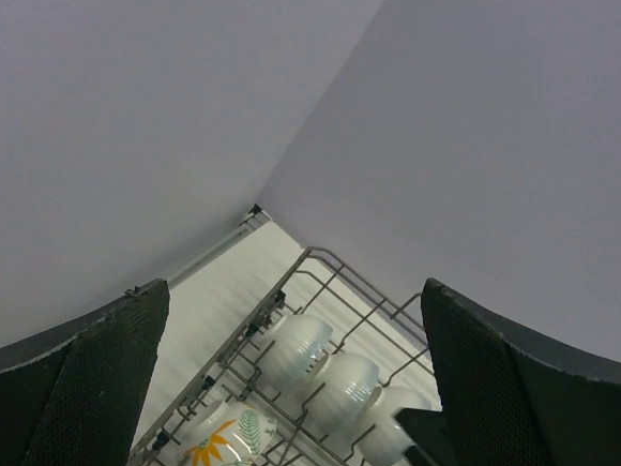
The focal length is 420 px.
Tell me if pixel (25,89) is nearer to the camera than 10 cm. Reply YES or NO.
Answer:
NO
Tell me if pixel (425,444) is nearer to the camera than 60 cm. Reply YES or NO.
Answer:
YES
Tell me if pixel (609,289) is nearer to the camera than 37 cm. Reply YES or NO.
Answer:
NO
